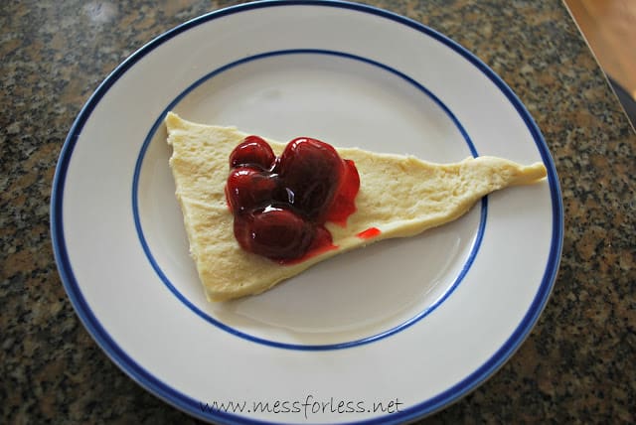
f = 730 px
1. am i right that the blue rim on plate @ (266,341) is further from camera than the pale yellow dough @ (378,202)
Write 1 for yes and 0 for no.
0
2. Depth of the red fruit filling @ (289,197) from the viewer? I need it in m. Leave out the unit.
0.322
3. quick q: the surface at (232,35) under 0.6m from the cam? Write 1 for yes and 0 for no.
1
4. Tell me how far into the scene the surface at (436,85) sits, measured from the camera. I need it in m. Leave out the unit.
0.368
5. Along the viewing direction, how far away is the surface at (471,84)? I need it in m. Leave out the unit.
0.364
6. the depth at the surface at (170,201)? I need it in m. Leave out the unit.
0.338
